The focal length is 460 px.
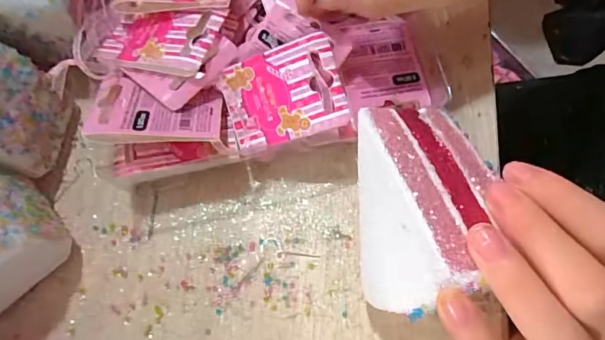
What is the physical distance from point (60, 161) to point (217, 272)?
10.7 centimetres

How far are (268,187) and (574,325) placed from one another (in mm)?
153

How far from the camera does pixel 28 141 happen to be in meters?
0.23

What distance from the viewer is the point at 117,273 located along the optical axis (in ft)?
0.76

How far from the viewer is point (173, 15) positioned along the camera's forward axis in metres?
0.23

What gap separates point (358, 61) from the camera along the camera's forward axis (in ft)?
0.79

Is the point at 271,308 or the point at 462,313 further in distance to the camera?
the point at 271,308

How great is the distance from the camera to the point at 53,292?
0.23 metres

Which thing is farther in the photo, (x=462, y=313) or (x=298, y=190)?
(x=298, y=190)

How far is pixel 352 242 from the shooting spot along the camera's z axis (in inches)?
9.04

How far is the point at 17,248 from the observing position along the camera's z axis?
20.0cm

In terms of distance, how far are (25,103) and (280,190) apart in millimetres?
131

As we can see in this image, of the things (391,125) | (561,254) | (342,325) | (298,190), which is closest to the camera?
(561,254)

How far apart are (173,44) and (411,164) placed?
0.13m

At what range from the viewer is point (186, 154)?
0.745ft

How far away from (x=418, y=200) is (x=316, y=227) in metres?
0.08

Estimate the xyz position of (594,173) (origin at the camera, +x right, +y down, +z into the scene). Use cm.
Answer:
(22.5, 0.3, 33.8)

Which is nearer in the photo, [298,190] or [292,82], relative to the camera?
[292,82]

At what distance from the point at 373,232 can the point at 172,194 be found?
11.3 centimetres

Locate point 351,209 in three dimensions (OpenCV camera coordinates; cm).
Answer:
(2.5, 2.0, 23.6)

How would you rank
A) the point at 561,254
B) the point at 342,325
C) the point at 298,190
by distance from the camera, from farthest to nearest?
the point at 298,190
the point at 342,325
the point at 561,254

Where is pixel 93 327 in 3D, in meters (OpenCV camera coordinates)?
(-0.099, 0.075, 0.224)

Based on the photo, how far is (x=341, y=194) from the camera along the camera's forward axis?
23.8 cm
